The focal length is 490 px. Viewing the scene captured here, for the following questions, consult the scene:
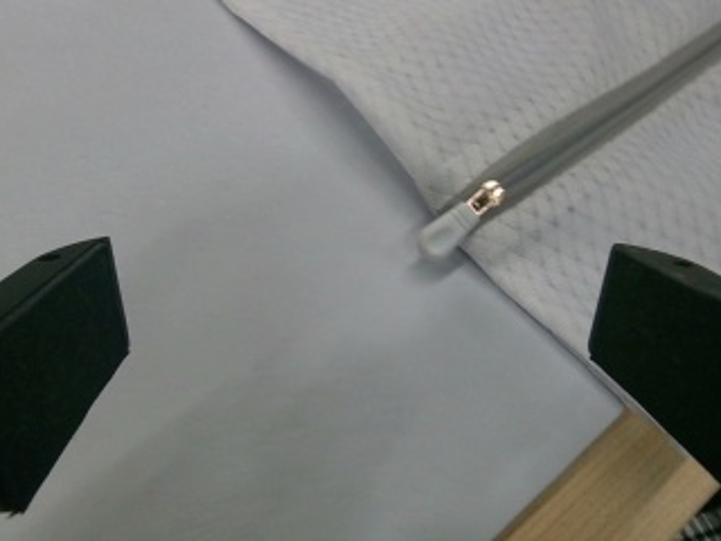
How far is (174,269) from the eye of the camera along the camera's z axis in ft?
0.474

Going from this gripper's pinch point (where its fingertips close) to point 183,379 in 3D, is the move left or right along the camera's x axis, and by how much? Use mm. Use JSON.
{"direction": "left", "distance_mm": 50}

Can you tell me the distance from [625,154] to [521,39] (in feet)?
0.226

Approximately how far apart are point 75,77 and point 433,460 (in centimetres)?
18.6

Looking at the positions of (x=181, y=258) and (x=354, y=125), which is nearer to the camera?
(x=181, y=258)

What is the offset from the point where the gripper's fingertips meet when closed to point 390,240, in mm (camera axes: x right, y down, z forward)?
(8, -12, 46)

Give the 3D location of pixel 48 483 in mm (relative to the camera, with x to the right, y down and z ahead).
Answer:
(-77, 53, 115)

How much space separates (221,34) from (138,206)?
9.2 centimetres

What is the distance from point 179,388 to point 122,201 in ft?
0.218

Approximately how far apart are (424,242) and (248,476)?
8.6cm

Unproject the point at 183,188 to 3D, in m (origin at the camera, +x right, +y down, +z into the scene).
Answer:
(-0.059, -0.028, 0.160)

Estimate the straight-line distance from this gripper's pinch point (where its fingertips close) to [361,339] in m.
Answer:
0.035

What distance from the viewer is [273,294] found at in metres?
0.145

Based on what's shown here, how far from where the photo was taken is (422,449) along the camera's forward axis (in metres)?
0.131

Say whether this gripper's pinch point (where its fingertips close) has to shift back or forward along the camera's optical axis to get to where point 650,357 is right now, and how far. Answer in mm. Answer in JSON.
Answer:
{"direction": "back", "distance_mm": 28}

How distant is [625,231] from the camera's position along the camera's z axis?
6.82 inches

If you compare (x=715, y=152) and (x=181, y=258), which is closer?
(x=181, y=258)

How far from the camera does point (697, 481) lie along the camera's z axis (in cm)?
13.3

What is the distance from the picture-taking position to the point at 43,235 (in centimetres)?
14.6

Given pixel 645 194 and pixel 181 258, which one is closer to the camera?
pixel 181 258

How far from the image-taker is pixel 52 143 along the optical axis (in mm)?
164

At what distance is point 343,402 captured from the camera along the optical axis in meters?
0.134

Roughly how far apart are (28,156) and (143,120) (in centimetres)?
4.1

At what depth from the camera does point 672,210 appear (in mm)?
180

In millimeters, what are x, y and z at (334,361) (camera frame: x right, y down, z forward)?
(-8, 26, 138)
